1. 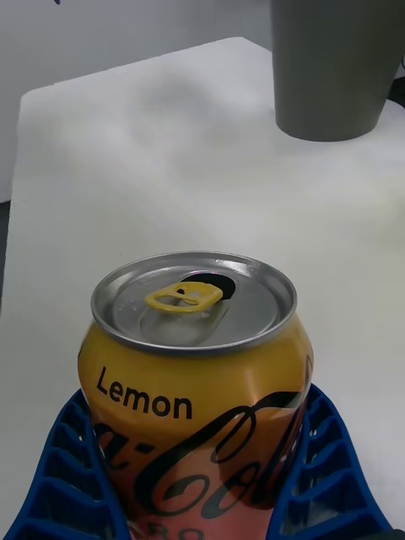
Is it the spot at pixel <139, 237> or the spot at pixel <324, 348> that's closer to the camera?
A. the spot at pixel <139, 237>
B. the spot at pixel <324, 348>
B. the spot at pixel <324, 348>
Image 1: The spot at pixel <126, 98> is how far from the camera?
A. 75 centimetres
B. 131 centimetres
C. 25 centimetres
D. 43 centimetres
A. 75 centimetres
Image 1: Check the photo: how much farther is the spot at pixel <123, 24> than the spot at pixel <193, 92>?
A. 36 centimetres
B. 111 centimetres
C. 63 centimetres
A. 36 centimetres
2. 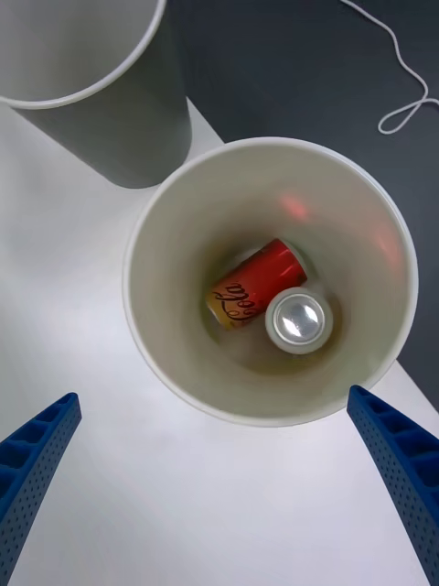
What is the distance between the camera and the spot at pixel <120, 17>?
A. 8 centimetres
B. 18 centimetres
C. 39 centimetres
C. 39 centimetres
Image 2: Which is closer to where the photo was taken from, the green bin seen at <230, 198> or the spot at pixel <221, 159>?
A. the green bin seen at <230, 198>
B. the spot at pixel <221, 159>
B. the spot at pixel <221, 159>
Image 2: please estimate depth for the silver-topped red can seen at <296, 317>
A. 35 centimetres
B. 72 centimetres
A. 35 centimetres
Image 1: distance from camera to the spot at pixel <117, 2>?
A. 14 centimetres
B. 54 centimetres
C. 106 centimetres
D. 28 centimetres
C. 106 centimetres
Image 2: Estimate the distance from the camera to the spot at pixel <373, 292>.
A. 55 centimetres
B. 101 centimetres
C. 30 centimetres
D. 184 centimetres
C. 30 centimetres
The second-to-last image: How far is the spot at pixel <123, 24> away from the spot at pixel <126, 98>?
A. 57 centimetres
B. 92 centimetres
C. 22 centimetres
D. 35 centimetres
A. 57 centimetres
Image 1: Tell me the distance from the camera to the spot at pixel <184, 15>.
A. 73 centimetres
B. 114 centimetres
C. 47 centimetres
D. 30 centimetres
B. 114 centimetres
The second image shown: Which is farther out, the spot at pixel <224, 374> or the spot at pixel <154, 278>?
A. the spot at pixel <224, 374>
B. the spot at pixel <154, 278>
A. the spot at pixel <224, 374>
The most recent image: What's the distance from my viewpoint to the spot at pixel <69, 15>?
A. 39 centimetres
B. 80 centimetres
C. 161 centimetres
A. 39 centimetres
